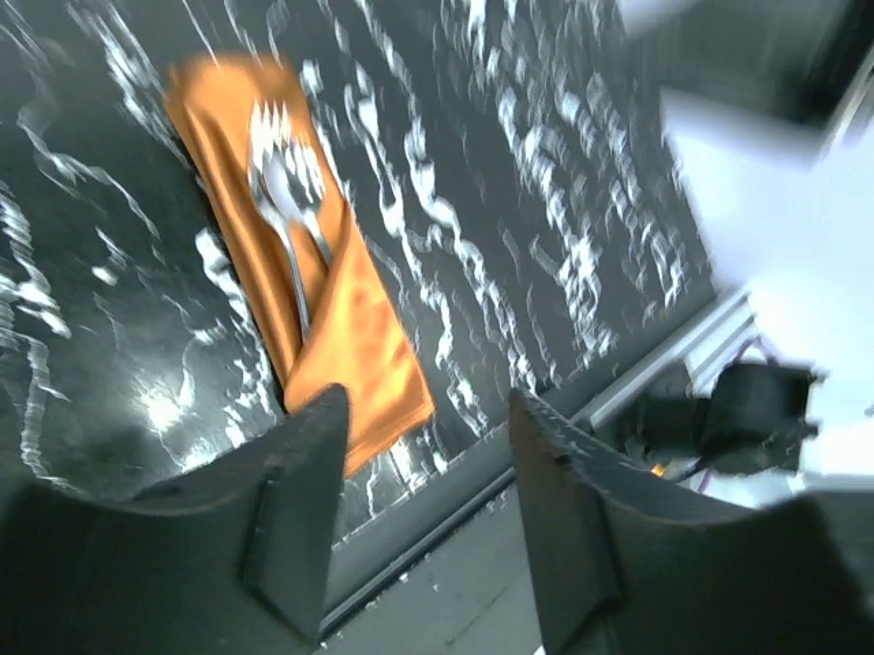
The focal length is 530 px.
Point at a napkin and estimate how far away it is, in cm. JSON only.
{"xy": [357, 348], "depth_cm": 33.0}
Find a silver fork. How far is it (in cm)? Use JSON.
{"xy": [265, 128], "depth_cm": 30.4}
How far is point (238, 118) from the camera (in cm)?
29.7
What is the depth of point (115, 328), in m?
0.272
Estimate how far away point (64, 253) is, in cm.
26.4
